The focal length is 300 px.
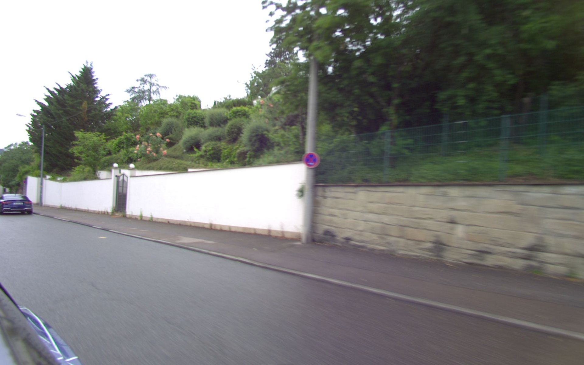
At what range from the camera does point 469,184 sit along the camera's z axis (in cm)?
618

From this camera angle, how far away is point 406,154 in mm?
8899

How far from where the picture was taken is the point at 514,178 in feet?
19.3

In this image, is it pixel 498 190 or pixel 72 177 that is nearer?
pixel 498 190

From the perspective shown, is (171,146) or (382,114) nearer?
(382,114)

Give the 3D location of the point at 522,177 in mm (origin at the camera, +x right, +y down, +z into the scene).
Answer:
(4452, -77, 5752)

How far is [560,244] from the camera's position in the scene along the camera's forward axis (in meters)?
5.23

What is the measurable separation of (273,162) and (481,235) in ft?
22.8

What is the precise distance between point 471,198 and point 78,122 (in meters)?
37.1

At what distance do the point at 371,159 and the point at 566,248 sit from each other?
4726mm

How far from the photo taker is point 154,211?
1529cm

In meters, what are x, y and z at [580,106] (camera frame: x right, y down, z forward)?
(6.08, -1.51, 6.30)

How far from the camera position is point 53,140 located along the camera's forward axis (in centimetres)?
3156

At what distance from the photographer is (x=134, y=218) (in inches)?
655

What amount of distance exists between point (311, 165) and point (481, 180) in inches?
155

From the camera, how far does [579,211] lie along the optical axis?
199 inches

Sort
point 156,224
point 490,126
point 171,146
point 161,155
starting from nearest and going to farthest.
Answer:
point 490,126, point 156,224, point 161,155, point 171,146

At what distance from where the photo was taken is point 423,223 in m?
6.67

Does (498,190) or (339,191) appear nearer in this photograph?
(498,190)

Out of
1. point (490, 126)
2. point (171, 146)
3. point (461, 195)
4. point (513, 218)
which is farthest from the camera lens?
point (171, 146)

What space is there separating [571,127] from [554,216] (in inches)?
112

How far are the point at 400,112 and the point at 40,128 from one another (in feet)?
137

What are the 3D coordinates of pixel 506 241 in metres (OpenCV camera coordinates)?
(4.08, 1.09, 5.65)
